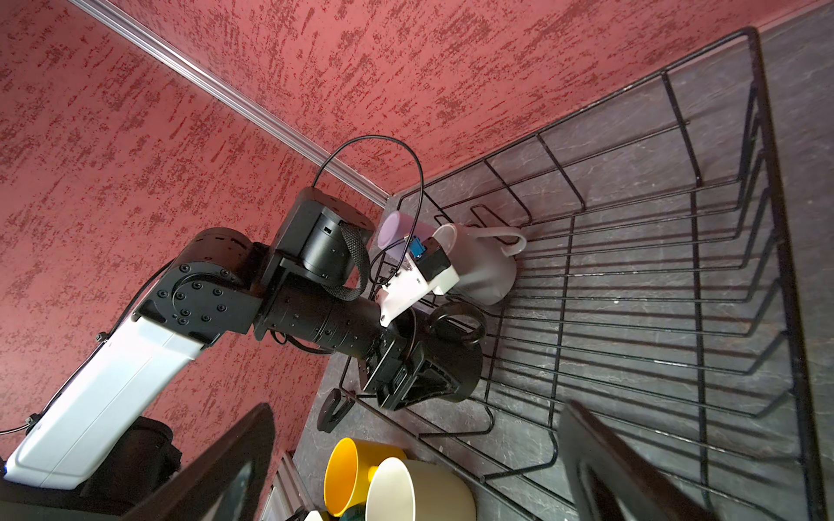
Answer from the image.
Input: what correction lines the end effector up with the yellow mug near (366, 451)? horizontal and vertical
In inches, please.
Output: Slide 2.5 inches to the left and 12.1 inches down.
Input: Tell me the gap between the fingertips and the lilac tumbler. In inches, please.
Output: About 13.4 inches.
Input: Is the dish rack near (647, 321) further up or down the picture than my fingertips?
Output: In the picture, the dish rack near (647, 321) appears further up.
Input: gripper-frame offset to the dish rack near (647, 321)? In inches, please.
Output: In gripper coordinates, the offset from the fingertips to the dish rack near (647, 321) is 8.8 inches to the right, 3.5 inches down and 6.4 inches forward.
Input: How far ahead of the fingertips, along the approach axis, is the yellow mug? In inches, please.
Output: 7.0 inches forward.
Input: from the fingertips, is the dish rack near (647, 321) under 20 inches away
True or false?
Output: True
